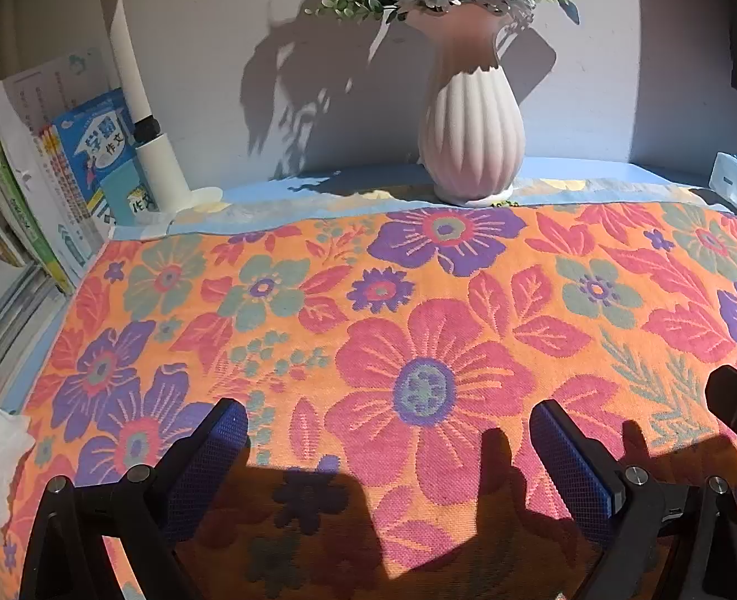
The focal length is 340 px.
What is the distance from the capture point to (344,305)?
0.20 metres

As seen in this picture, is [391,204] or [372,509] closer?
[372,509]

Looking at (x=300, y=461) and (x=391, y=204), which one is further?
(x=391, y=204)

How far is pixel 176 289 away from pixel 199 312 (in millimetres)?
48

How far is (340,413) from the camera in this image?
0.15 meters

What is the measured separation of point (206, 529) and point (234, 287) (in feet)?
0.54

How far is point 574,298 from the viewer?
17.4 cm

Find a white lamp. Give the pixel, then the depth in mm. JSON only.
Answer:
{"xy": [134, 98], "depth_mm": 284}

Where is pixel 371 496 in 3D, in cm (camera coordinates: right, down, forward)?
(0.0, 7.7, 11.9)

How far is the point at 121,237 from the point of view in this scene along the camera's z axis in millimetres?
302

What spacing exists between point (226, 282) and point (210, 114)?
275 millimetres

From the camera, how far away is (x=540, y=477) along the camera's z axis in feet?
0.36

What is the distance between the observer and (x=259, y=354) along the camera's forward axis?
0.606 ft

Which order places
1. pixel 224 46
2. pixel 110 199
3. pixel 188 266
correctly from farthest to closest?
1. pixel 110 199
2. pixel 224 46
3. pixel 188 266

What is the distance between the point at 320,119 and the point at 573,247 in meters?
0.31

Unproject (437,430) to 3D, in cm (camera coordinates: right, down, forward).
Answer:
(2.9, 5.6, 13.6)

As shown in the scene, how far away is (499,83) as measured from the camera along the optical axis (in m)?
0.21

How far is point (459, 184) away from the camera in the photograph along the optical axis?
0.26m
